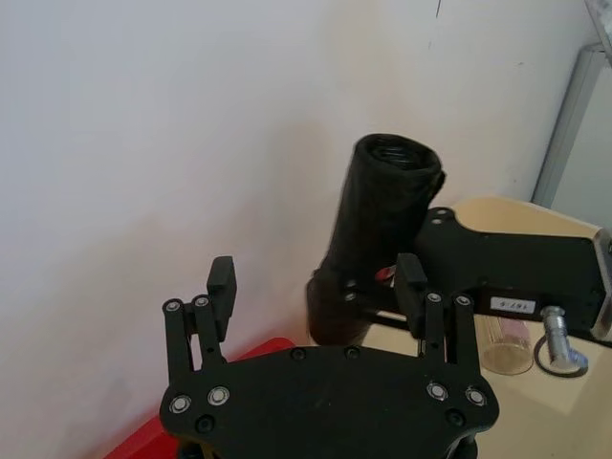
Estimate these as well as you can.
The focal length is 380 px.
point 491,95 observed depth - 47.4 cm
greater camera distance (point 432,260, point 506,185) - Point 506,185
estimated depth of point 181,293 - 26.8 cm
